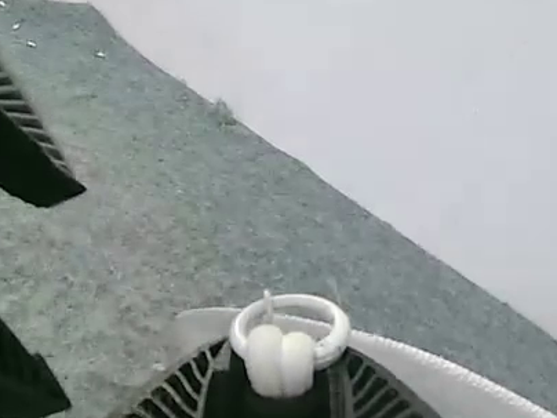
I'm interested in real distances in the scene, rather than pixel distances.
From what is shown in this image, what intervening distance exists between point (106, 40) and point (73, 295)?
397 mm

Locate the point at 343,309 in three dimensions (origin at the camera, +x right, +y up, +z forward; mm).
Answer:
(47, -72, 441)

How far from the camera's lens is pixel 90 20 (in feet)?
2.383

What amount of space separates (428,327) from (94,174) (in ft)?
0.916

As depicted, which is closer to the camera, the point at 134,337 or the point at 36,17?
the point at 134,337

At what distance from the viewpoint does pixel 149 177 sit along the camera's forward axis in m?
0.510

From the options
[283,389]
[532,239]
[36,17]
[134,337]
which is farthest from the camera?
[36,17]

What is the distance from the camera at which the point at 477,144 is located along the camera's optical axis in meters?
0.491

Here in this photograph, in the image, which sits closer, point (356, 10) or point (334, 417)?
point (334, 417)

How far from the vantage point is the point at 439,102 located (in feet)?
1.651

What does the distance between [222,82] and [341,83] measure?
14.2 centimetres

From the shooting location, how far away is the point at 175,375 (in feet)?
0.379

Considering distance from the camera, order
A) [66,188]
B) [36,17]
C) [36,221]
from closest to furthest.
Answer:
1. [66,188]
2. [36,221]
3. [36,17]

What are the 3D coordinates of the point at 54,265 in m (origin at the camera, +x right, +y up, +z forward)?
(-0.140, -0.036, 0.400)

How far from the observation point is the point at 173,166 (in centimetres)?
53.3

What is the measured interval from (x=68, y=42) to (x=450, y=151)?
16.15 inches

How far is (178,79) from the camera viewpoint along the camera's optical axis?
0.672m

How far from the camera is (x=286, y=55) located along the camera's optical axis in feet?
1.927

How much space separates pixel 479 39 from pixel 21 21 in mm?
470

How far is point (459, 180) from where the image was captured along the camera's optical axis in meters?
0.507

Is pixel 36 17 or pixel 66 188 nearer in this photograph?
pixel 66 188

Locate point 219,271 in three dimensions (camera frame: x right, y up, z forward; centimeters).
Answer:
(-4.1, -4.4, 43.9)

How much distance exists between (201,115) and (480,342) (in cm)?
34.1
